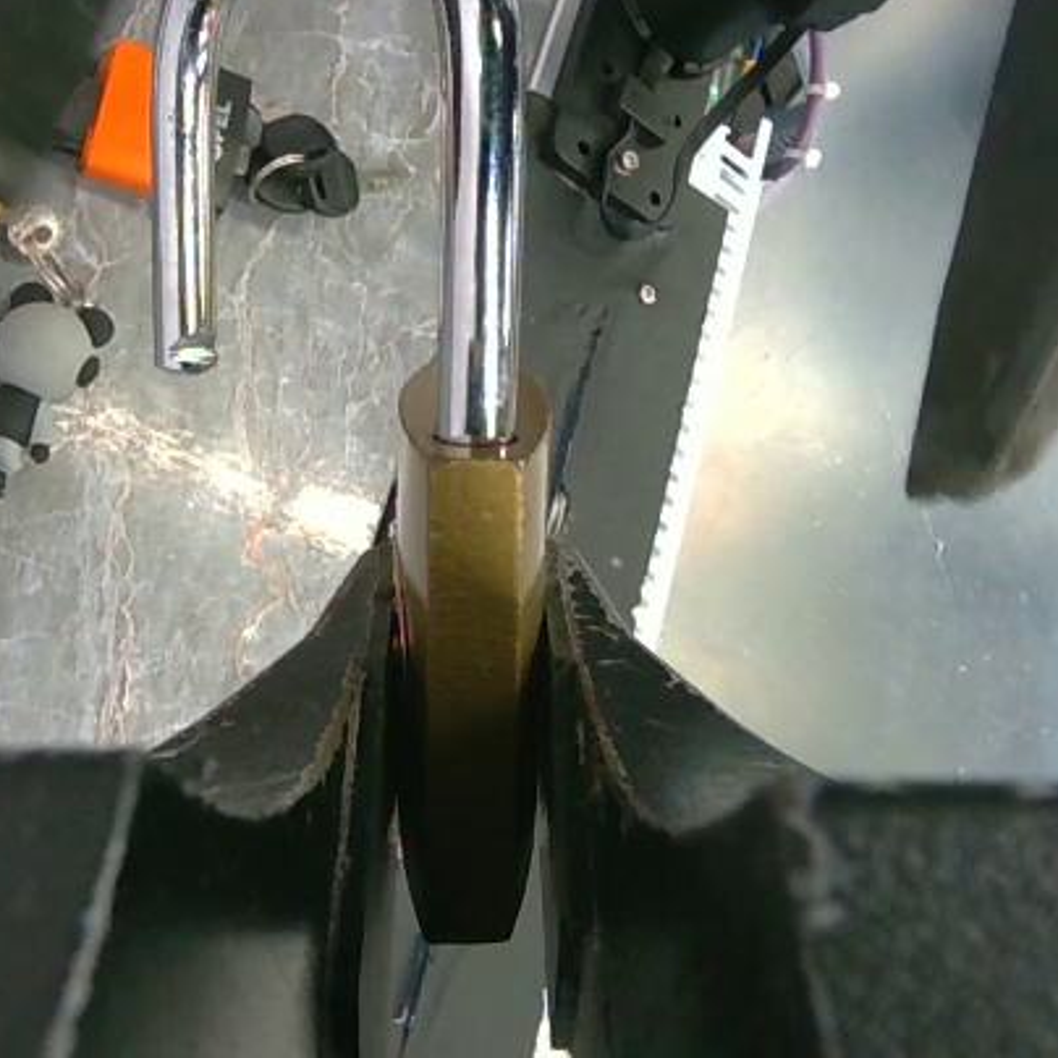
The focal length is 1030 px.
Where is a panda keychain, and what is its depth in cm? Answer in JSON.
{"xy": [22, 386], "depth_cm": 27.7}
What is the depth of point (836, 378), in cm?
49.0
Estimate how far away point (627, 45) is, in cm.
42.5
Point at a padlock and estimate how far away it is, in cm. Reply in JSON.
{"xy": [472, 695], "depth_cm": 9.7}
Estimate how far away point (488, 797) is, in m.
0.098
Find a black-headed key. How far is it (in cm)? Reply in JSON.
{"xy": [291, 168], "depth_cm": 31.6}
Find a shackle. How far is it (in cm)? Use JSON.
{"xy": [467, 116], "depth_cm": 9.4}
